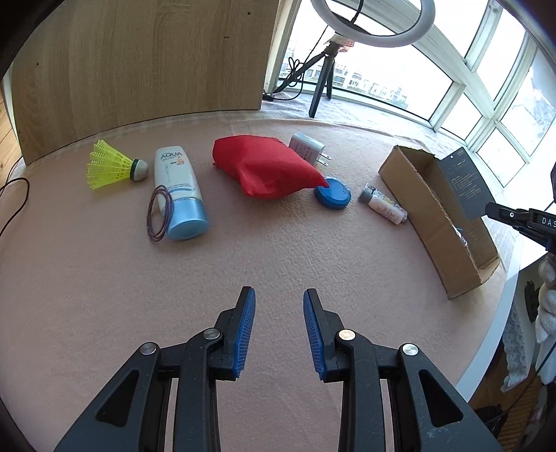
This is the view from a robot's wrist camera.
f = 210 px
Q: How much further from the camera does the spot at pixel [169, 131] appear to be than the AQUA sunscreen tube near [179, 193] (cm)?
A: 9.5cm
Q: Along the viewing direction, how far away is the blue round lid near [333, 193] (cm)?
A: 26.1cm
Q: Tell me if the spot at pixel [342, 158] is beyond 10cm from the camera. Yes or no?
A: yes
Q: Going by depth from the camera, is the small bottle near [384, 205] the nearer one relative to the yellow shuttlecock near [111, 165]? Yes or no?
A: no
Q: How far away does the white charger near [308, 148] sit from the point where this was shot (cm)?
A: 28.1cm
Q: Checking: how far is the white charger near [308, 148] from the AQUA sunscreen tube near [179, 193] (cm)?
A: 18.4cm
